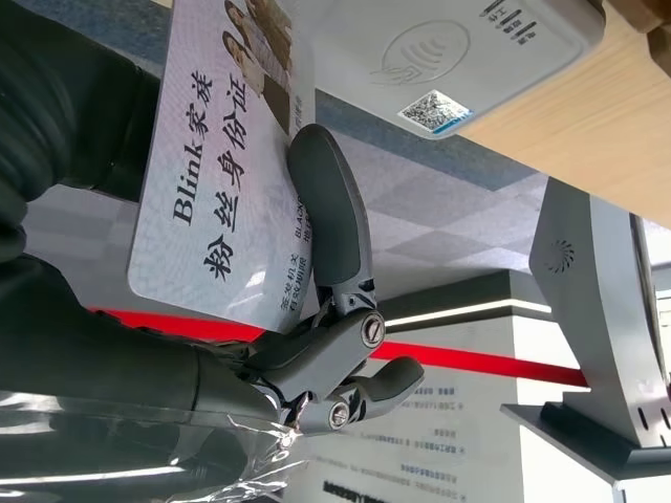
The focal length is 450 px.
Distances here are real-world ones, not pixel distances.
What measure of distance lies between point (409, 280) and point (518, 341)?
92.6 centimetres

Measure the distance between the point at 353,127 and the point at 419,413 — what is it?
2667mm

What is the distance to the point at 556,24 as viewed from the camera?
0.141 m

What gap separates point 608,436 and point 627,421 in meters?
0.051

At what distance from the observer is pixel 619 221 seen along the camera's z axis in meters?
1.254

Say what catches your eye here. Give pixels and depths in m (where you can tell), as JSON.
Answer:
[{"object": "white ID card", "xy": [223, 178]}, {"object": "card reader", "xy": [444, 53], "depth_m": 0.154}]

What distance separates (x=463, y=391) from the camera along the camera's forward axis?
323.0 centimetres

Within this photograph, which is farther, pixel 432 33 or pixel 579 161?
pixel 579 161

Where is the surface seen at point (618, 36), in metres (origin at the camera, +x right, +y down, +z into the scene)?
(0.115, -0.087, 0.181)

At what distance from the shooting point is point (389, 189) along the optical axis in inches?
80.17

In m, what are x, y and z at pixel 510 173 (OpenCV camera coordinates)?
(0.717, -0.320, 1.844)

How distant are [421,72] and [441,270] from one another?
3193 mm

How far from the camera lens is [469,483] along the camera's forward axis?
118.18 inches

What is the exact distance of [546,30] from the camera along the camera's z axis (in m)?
0.143

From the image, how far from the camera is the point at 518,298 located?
10.250 ft

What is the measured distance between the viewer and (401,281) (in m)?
3.565

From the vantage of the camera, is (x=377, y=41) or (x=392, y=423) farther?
(x=392, y=423)

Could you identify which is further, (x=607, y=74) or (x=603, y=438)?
(x=603, y=438)
